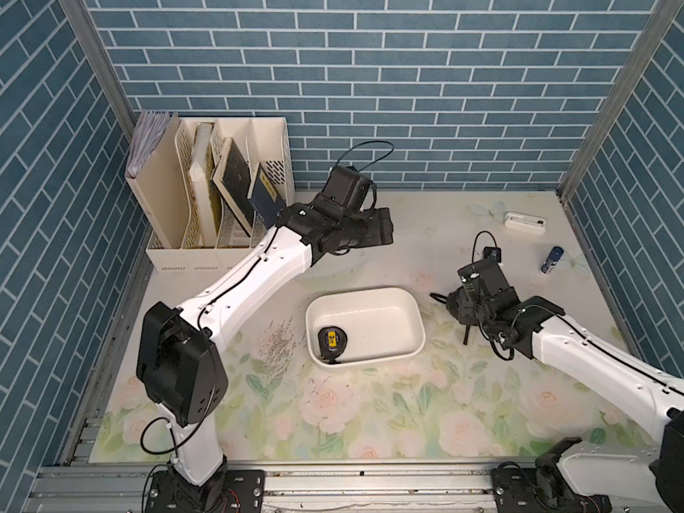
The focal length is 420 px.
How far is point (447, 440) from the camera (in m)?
0.813
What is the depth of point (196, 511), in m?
0.683
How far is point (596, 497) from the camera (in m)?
0.743
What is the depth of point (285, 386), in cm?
88.0
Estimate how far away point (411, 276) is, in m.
1.054
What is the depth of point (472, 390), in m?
0.875
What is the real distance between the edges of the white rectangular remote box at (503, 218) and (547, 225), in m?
0.118
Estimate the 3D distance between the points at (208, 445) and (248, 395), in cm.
26.3
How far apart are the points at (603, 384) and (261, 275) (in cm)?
43.3
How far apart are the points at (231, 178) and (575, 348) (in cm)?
78.2
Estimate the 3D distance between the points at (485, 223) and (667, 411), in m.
0.760
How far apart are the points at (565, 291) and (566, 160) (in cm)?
38.9
